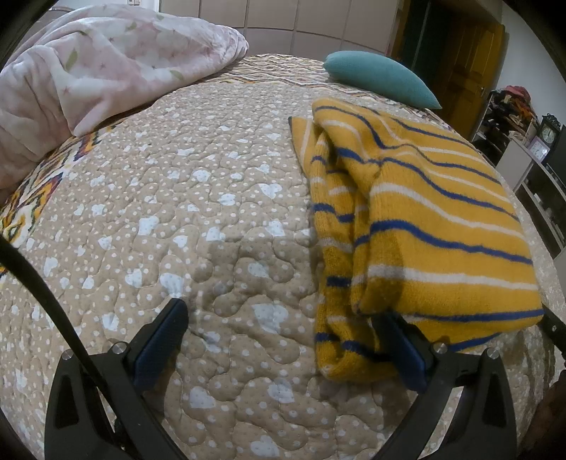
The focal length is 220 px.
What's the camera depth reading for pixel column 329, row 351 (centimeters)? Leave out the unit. 8.9
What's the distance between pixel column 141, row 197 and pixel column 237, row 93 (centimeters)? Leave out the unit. 30.1
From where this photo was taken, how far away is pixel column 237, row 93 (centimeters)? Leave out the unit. 33.3
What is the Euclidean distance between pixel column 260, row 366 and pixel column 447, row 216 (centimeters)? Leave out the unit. 12.5
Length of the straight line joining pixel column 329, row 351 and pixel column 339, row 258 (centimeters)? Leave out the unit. 4.5
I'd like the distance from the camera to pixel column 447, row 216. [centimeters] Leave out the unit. 9.6
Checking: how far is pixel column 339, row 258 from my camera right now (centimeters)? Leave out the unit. 10.3
